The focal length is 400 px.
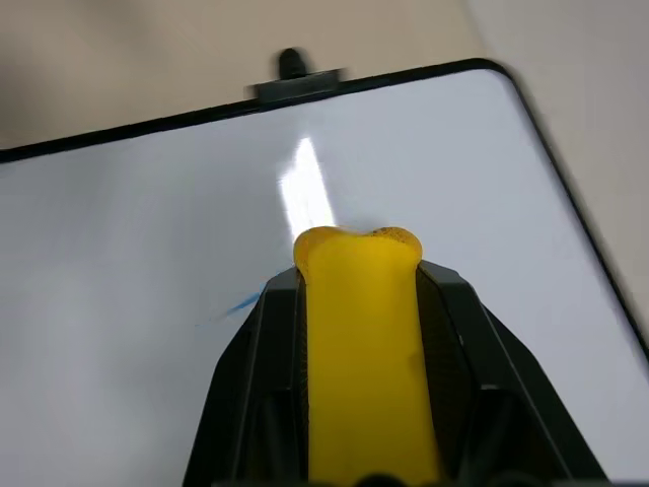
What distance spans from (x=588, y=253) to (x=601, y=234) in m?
0.010

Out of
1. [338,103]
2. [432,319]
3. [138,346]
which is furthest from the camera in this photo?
[338,103]

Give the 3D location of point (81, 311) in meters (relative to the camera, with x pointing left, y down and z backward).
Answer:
(0.070, 0.020, -0.116)

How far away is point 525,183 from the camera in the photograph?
5.29 inches

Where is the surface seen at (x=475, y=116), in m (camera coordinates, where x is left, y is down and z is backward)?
(-0.055, -0.045, -0.142)

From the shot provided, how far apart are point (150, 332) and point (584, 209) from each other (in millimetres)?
147

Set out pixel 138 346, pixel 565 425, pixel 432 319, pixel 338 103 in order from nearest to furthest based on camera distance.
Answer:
pixel 565 425, pixel 432 319, pixel 138 346, pixel 338 103

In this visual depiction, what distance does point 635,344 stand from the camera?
121 millimetres

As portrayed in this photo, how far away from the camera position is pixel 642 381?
0.118 meters

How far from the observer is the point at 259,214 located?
0.128 m

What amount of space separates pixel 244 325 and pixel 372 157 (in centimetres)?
8.2

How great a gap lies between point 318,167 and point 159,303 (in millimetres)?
66

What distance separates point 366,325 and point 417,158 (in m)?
0.072

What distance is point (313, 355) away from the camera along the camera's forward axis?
3.25 inches

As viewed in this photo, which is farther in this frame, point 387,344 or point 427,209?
point 427,209

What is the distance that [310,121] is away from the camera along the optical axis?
0.456ft

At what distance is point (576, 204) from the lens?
0.446ft

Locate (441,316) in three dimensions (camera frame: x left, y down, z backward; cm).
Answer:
(-2.3, 1.4, -7.6)

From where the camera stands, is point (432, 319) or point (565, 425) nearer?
point (565, 425)

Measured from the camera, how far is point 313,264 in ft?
0.305

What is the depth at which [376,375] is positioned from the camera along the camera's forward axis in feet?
0.264
